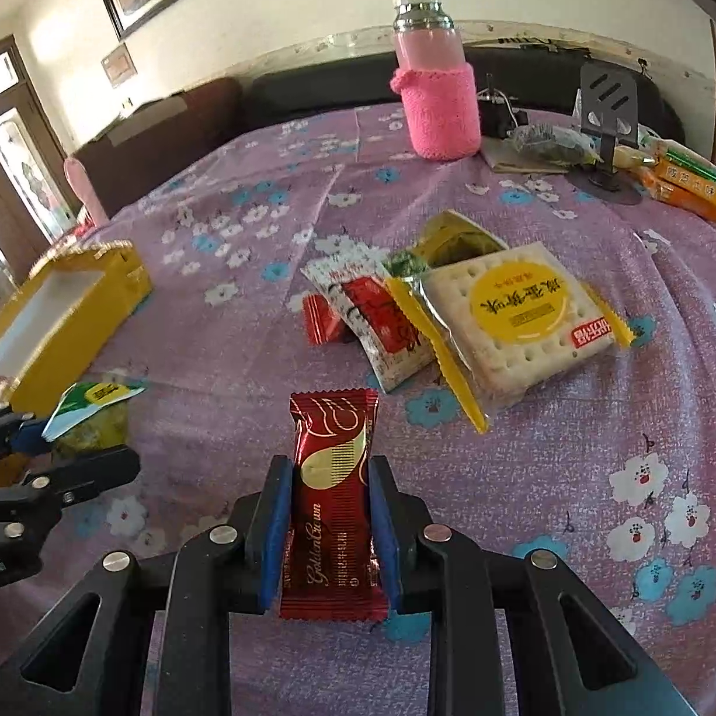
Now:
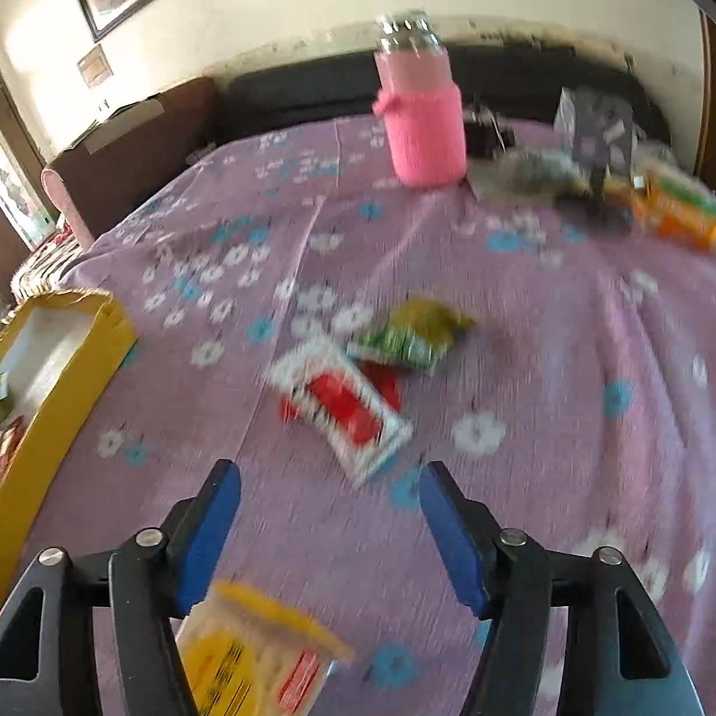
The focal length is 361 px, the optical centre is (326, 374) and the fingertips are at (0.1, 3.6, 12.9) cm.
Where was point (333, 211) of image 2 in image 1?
[351, 175]
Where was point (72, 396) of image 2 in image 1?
[82, 333]
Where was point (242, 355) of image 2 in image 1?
[256, 293]
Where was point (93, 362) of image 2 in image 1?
[106, 302]
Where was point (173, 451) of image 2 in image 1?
[179, 379]
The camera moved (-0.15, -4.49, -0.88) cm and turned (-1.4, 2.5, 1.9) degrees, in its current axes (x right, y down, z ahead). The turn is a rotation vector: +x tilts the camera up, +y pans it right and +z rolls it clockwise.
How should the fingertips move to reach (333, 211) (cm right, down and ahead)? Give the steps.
In image 1: (351, 175)
Lens distortion: too large to triangulate
Depth ~ 30.4 cm
Right of the camera ~ 0.6 cm
Down from the camera ~ -14.8 cm
From the fingertips = (right, down, depth) - fingertips = (0.6, -14.8, 30.4) - (0.1, 3.6, 12.9) = (0.5, -18.4, 17.5) cm
Between the fingers? no
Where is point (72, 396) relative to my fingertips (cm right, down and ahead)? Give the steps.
In image 1: (82, 333)
Lens distortion: too large to triangulate
Depth ~ 22.2 cm
Right of the camera ~ -19.1 cm
Down from the camera ~ 1.7 cm
From the fingertips = (right, down, depth) - fingertips = (-19.1, 1.7, 22.2) - (0.1, 3.6, 12.9) = (-19.2, -1.9, 9.3) cm
Between the fingers? no
